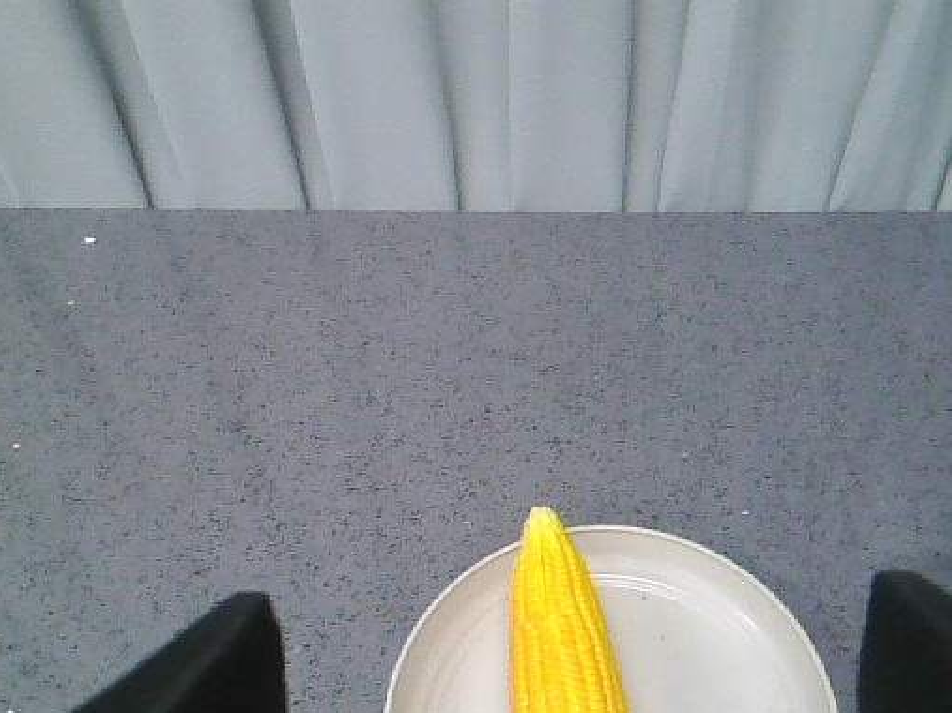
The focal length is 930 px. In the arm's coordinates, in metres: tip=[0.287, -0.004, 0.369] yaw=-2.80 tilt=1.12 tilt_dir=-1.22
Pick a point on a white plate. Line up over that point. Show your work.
White plate: pixel (723, 674)
Going straight down, the gripper lands: below the image
Offset right in the image ≈ 0.071 m
Offset up in the image ≈ 0.145 m
Image right, in the arm's axes = (cos(yaw), sin(yaw)) = (cos(-2.80), sin(-2.80)) = (-0.942, -0.335)
Image up, in the arm's axes = (-sin(yaw), cos(yaw)) = (0.335, -0.942)
Move = offset right × image right + offset up × image up = 0.071 × (-0.942, -0.335) + 0.145 × (0.335, -0.942) = (-0.018, -0.160) m
New position = tip + move = (0.287, -0.004) + (-0.018, -0.160) = (0.269, -0.164) m
Length of the move = √((-0.018)² + (-0.160)²) = 0.161 m
Lined up already (within 0.02 m)? 0.161 ≥ 0.02, so no
